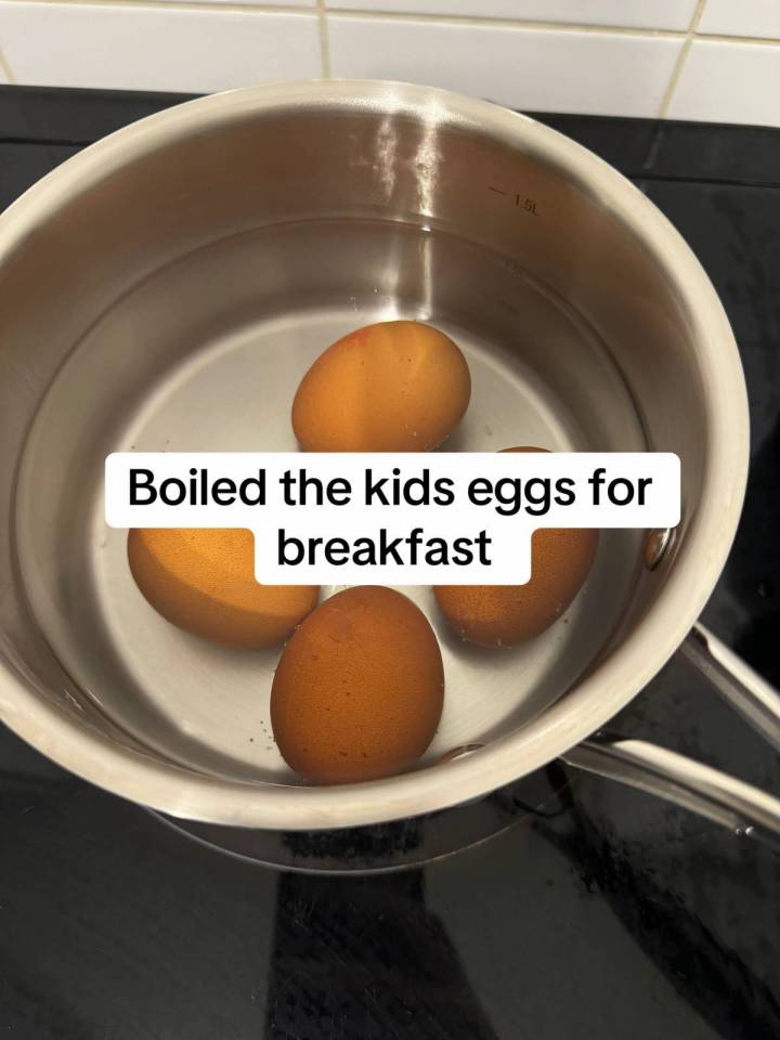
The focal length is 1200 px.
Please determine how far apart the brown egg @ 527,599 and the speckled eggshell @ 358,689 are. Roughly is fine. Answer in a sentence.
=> The actual distance between the brown egg @ 527,599 and the speckled eggshell @ 358,689 is close to 6 centimetres.
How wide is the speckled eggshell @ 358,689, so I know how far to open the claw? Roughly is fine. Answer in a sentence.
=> The physical width of the speckled eggshell @ 358,689 comes out to 4 centimetres.
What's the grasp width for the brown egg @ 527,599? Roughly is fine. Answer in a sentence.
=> From the image, the width of the brown egg @ 527,599 is estimated at 5 centimetres.
